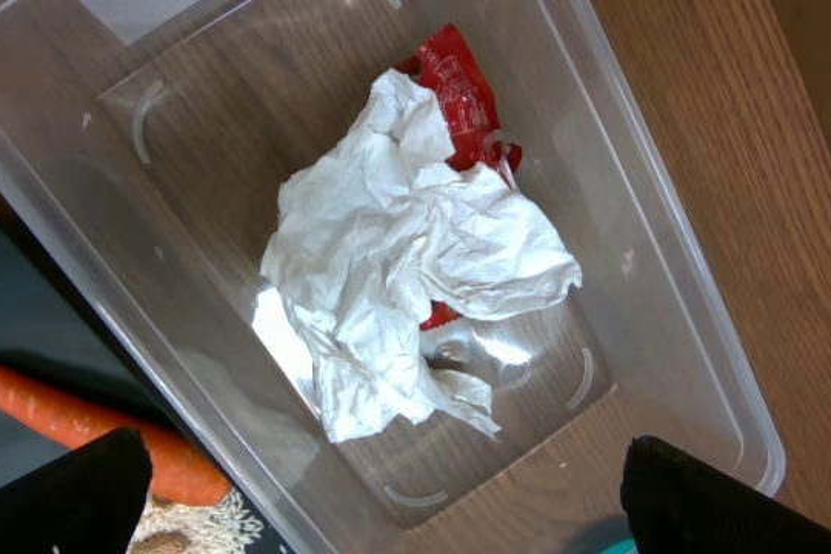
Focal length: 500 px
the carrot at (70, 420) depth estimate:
22.8 centimeters
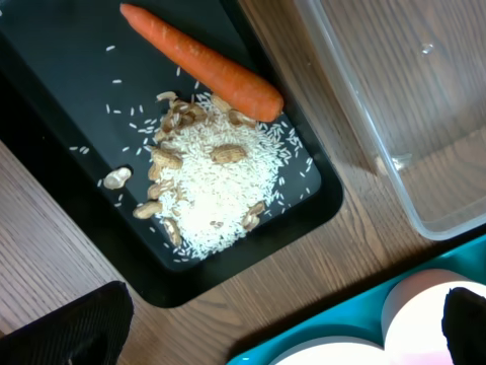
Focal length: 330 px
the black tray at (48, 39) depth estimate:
24.2 centimeters
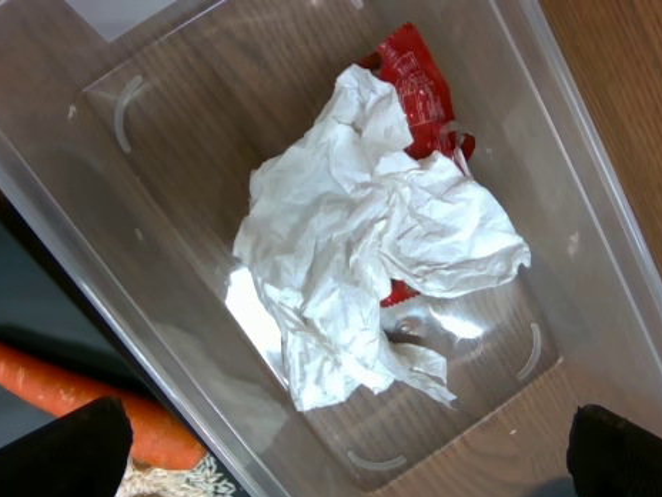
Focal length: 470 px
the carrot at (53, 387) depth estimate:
22.8 centimeters
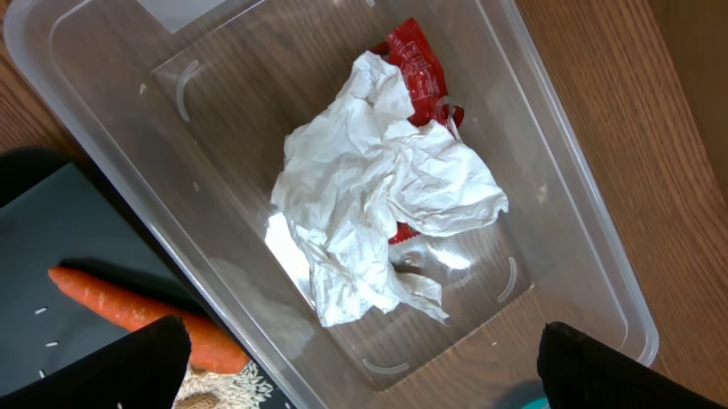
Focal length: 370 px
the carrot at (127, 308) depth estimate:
22.8 centimeters
